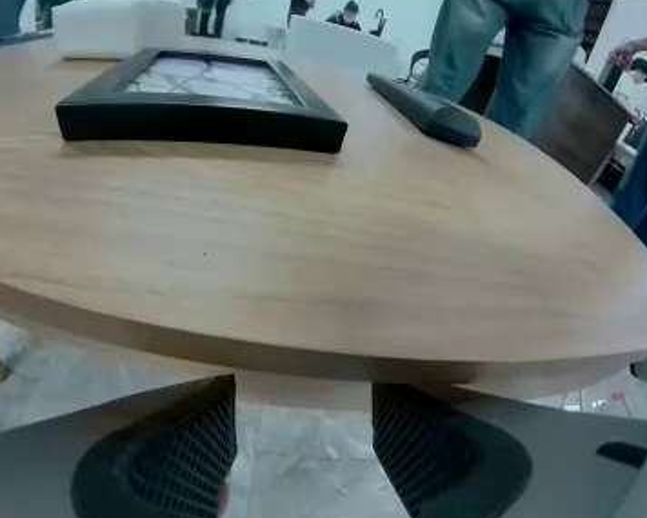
| range to the remote near (424, 113) | 18.1 cm |
| depth reading for pixel (293, 228) | 7.2 cm |
| camera depth of pixel (328, 84) | 22.5 cm |
